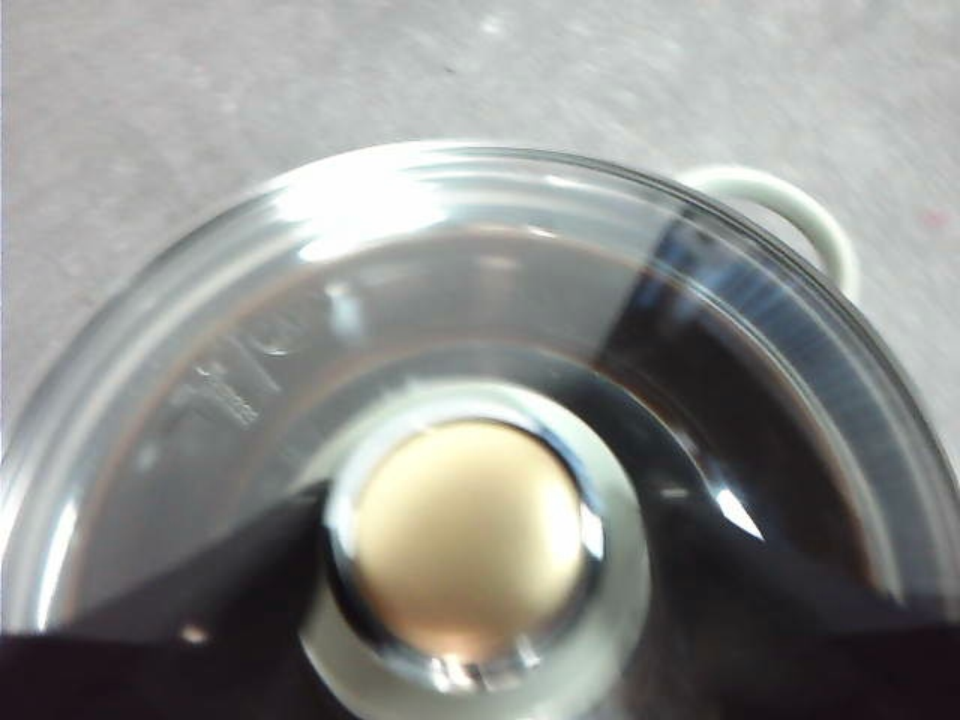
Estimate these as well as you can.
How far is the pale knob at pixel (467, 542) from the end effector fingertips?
Distance is 20 millimeters.

